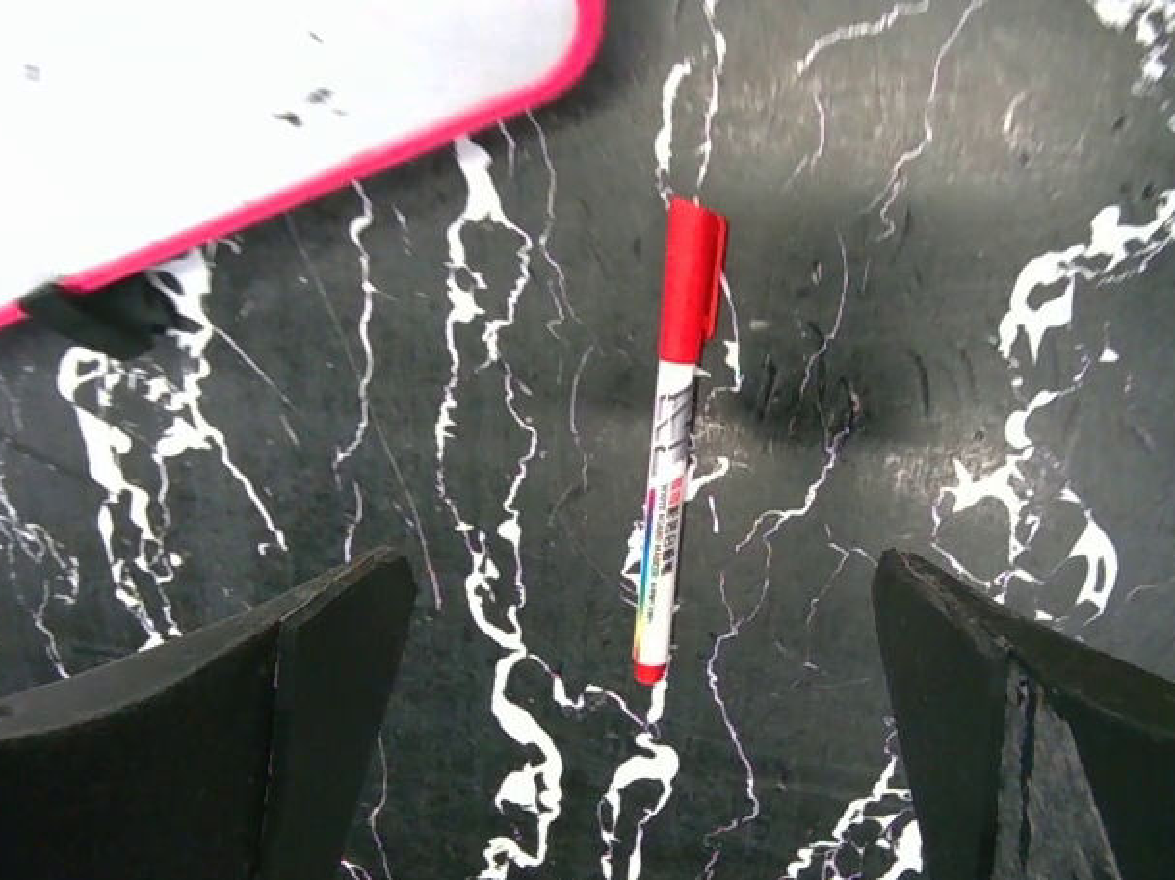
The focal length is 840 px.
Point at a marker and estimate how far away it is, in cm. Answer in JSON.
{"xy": [694, 264], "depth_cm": 21.2}
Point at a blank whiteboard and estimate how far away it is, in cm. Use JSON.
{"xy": [99, 129], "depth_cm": 17.9}
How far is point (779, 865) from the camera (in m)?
0.280
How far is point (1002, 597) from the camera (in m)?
0.237
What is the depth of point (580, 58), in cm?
18.4
